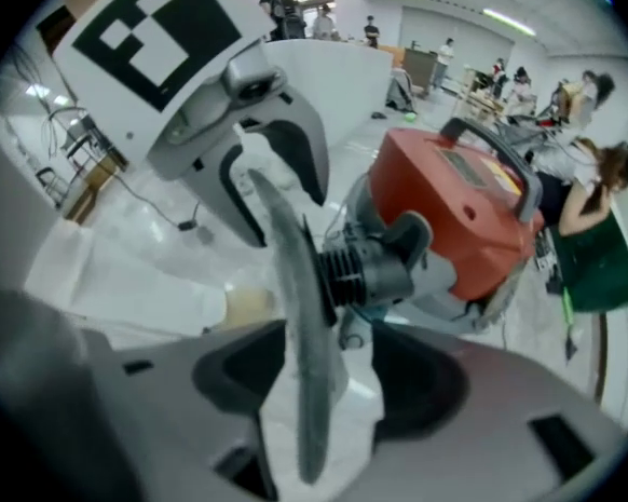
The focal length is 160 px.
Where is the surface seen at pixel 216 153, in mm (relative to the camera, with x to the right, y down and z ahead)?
(-62, -59, 83)

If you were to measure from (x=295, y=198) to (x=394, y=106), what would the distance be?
173.1 centimetres

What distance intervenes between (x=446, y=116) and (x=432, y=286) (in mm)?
2601

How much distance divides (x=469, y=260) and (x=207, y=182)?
19.6 cm

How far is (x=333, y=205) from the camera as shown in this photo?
2.218ft

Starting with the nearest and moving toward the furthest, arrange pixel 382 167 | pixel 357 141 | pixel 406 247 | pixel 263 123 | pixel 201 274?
pixel 263 123, pixel 406 247, pixel 382 167, pixel 201 274, pixel 357 141

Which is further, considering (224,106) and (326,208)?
(326,208)

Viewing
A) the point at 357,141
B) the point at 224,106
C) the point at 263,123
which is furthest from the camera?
the point at 357,141

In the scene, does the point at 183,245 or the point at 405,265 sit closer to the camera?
the point at 405,265

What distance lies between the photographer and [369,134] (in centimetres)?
96.5

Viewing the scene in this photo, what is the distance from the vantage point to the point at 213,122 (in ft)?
0.231

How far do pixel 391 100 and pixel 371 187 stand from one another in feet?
6.679

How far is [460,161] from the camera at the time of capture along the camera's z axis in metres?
0.115

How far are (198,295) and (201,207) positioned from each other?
0.523 meters

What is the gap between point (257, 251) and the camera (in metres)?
0.587

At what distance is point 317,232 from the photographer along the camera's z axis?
0.620 meters

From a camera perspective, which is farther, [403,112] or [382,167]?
[403,112]

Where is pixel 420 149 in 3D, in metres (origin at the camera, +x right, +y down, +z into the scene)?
(0.097, -0.093, 0.116)

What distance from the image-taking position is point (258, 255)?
579mm

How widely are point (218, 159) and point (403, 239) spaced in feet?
0.454

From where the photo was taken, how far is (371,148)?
871 millimetres

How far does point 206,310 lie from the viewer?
0.406 meters

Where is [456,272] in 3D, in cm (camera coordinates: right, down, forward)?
(12.0, 2.0, 10.9)
